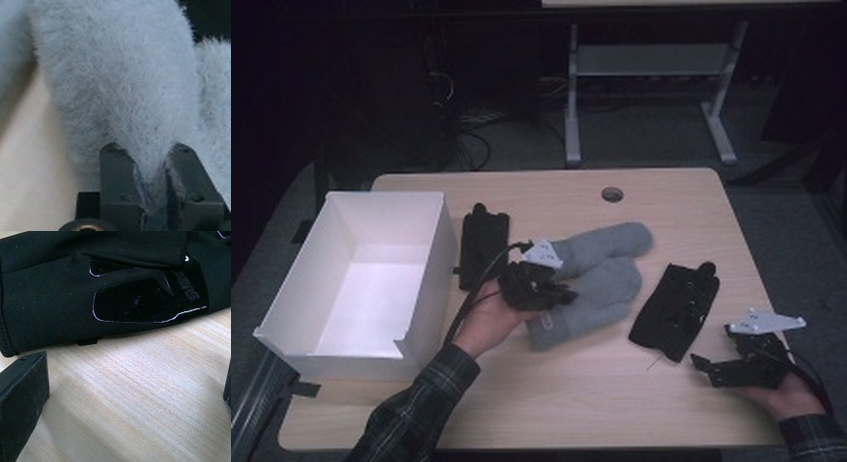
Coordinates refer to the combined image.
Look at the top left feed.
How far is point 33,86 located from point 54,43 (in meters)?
0.07

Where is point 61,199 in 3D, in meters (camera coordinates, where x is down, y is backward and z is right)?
(0.039, -0.177, -0.025)

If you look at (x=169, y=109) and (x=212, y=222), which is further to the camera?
(x=169, y=109)

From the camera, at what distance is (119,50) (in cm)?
12.8

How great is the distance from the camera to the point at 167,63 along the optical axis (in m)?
0.13

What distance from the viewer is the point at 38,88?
21.3cm

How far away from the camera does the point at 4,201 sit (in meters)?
0.17

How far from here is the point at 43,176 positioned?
18.3 centimetres

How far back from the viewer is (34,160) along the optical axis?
7.37 inches

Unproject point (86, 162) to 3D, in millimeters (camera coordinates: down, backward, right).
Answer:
(18, -142, -11)

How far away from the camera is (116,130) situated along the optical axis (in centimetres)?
11.7

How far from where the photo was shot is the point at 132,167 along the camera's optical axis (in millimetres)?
96

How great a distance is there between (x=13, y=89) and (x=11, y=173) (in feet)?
0.16

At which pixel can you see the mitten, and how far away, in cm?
(125, 68), 12.4 cm

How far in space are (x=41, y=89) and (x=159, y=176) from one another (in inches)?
5.00

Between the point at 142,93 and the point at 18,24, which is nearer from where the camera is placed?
the point at 142,93

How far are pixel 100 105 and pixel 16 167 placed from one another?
0.07 metres
